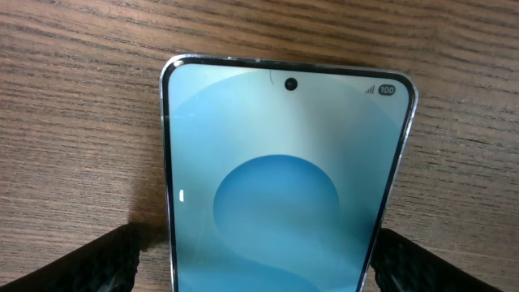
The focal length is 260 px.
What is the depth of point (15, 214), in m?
0.094
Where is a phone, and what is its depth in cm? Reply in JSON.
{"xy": [287, 130], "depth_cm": 7.6}
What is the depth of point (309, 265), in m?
0.093
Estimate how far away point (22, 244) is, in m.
0.098
